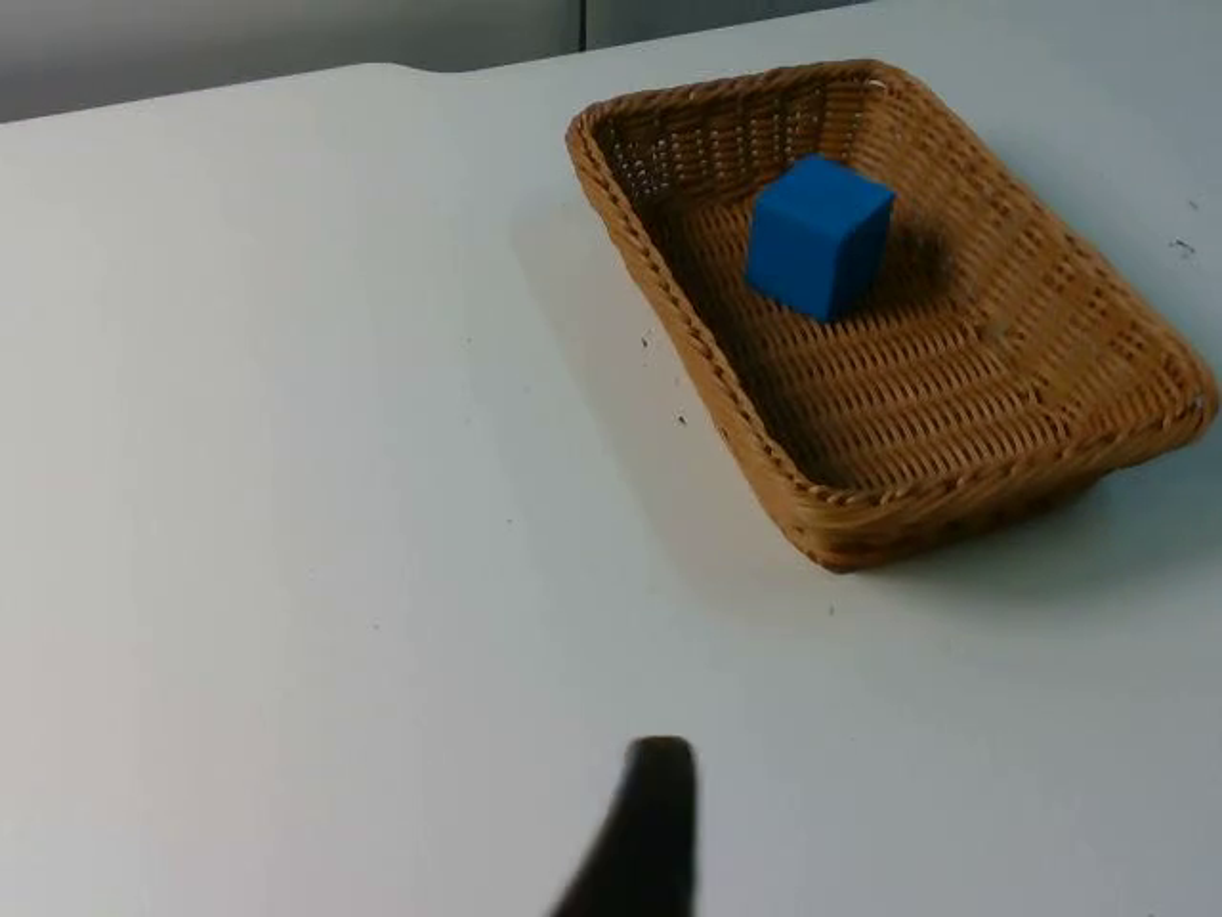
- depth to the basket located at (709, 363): 48.0 centimeters
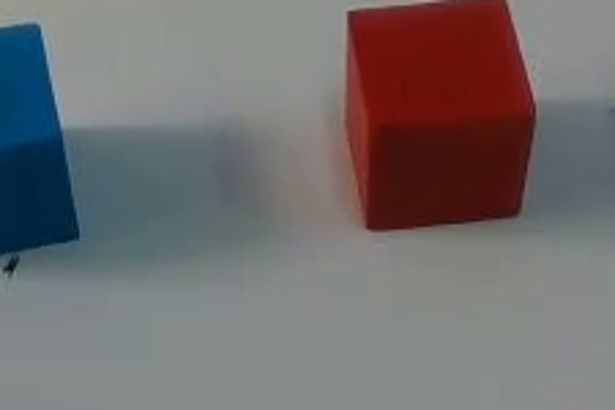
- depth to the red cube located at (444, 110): 47.8 centimeters
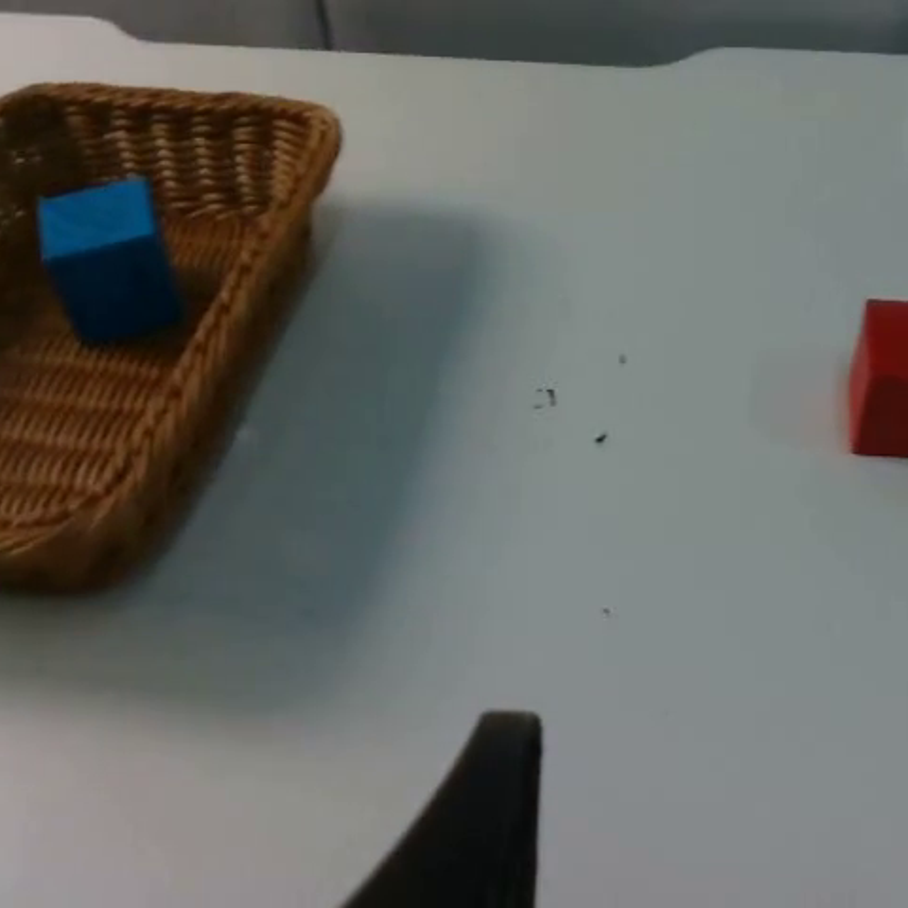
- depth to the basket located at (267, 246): 51.7 centimeters
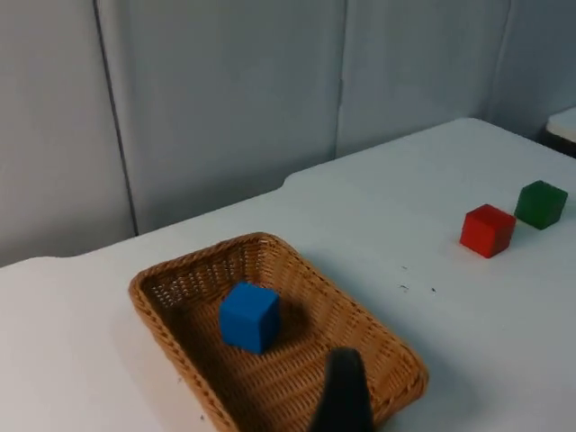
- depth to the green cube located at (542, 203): 81.9 centimeters
